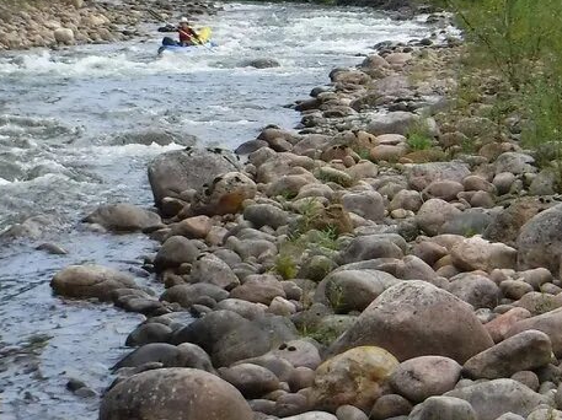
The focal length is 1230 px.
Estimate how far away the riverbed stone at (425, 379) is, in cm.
494.9
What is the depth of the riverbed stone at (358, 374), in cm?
509.4
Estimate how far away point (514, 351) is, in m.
4.953
